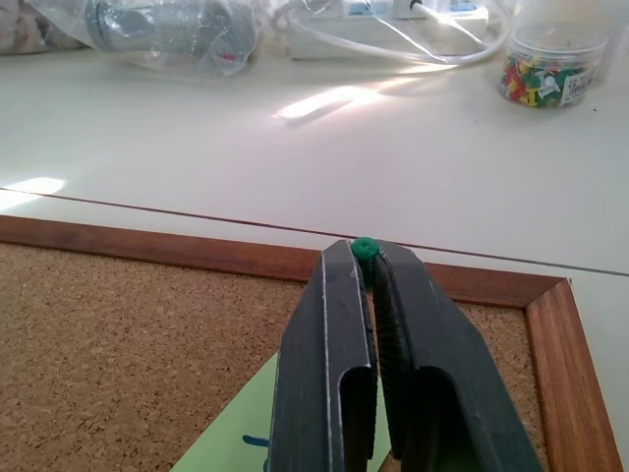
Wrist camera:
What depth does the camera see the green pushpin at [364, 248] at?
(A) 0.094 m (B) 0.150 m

A

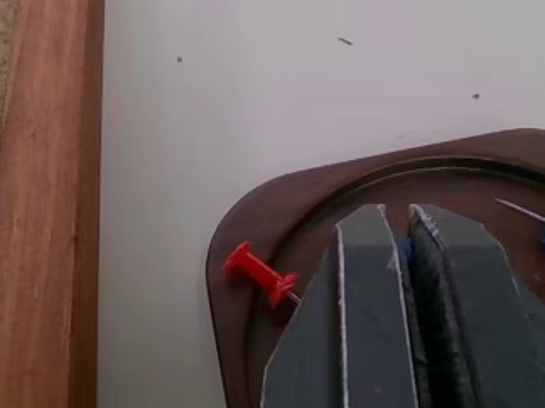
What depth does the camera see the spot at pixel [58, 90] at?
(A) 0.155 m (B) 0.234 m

A

